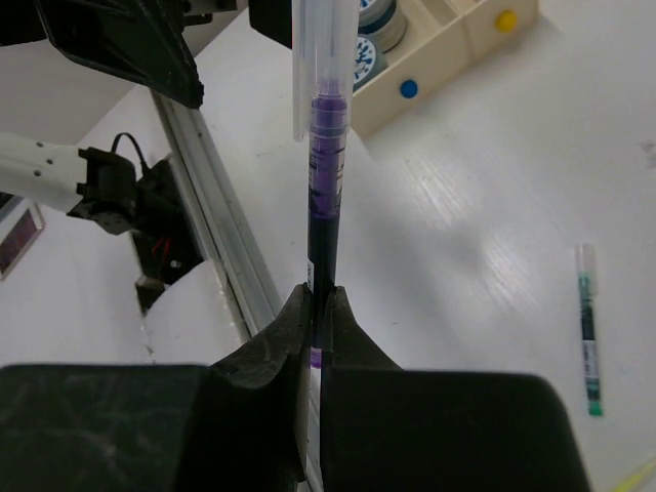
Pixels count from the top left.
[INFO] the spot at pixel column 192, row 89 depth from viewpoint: 140 millimetres
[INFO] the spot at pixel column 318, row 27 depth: 87 millimetres
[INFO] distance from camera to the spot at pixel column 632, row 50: 372 millimetres
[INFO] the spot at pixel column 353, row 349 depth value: 87 millimetres
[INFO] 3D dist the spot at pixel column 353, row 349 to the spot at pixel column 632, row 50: 443 millimetres
